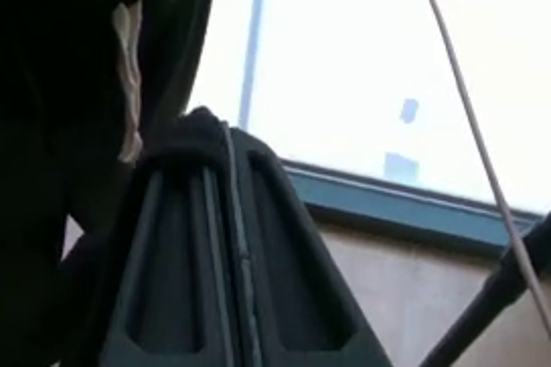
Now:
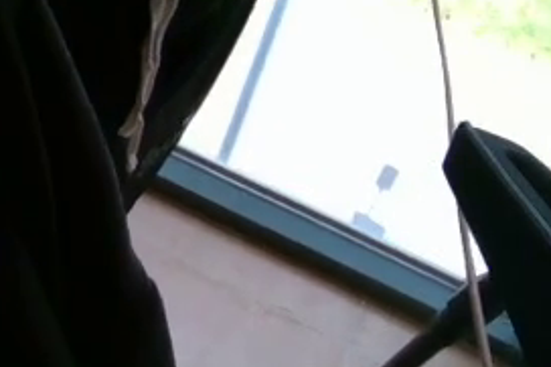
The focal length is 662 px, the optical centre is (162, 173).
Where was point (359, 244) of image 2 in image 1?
[393, 194]
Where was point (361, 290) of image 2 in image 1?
[409, 240]
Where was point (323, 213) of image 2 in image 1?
[348, 172]
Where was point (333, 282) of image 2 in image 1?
[378, 238]
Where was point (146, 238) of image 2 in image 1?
hidden
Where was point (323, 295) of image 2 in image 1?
[370, 253]
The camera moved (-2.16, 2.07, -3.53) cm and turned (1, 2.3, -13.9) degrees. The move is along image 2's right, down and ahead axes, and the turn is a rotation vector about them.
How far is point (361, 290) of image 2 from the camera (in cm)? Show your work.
Same point in image 1: (409, 240)
Lens distortion: small
With the camera's turn undone = (409, 240) rotated by (-1, -2.3, 13.9) degrees = (356, 304)
Shift in y = 304 − 290 = 14 px
Pixels from centre = 304 − 173 = 131 px
Depth = (focal length × move down − pixels from centre × move ahead) ÷ shift = (662 × 2.07 − 131 × (-3.53)) ÷ 14 = (1370.34 − (-462.43)) ÷ 14 = 1832.77 ÷ 14 = 130.9 cm
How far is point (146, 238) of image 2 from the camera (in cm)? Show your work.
Same point in image 1: hidden, so can't triangulate
Depth ≈ 131.6 cm
